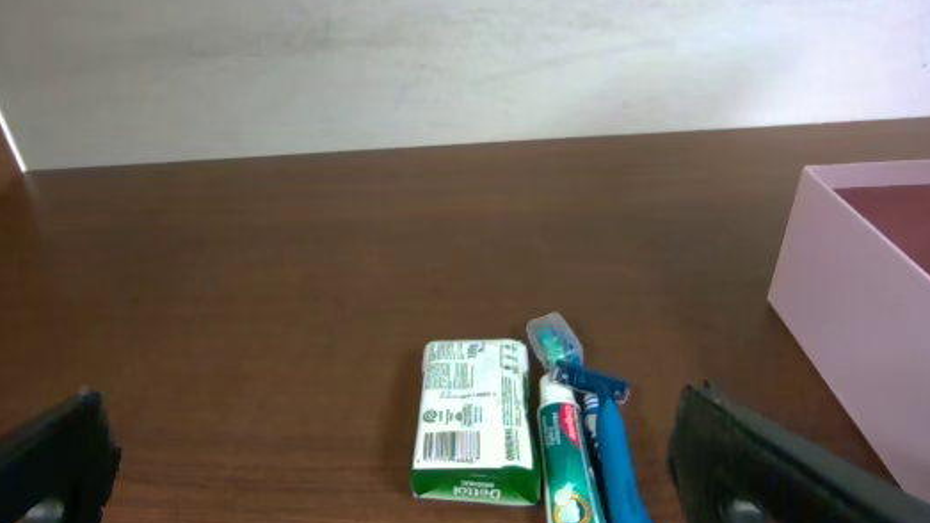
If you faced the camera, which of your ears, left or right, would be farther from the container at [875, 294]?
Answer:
right
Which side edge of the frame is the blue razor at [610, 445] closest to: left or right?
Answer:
right
